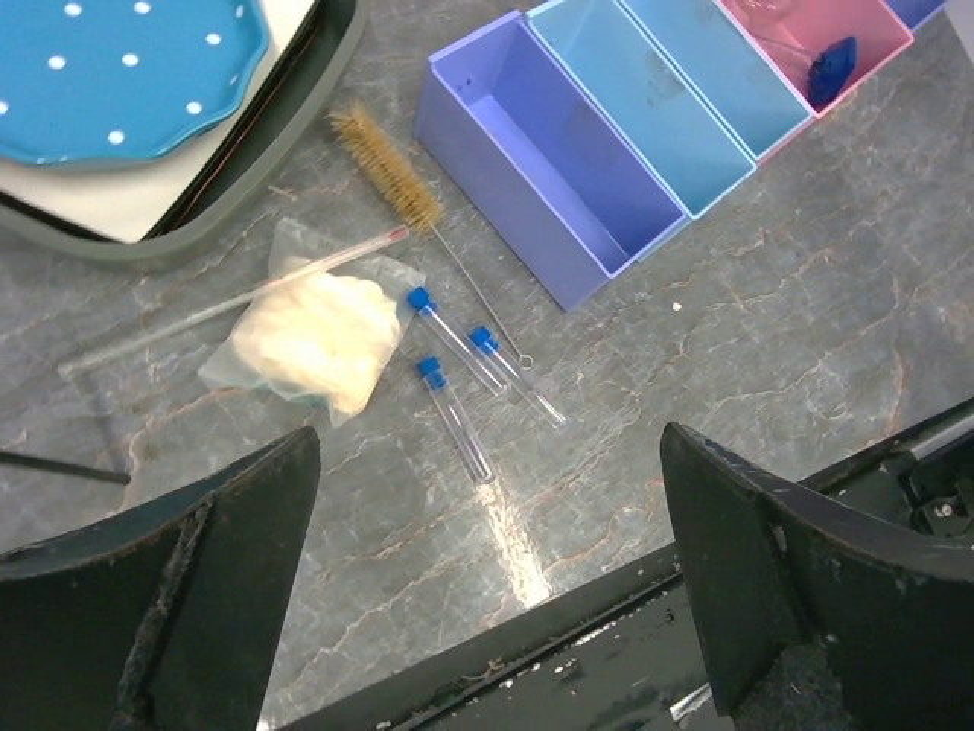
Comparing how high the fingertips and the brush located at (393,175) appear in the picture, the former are lower.
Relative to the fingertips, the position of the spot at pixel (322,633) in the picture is lower.
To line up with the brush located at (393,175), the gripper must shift left.
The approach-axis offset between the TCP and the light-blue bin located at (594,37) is 374 millimeters.
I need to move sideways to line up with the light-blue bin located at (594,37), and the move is 74 millimeters right.
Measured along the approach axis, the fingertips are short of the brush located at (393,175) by 258 millimeters.
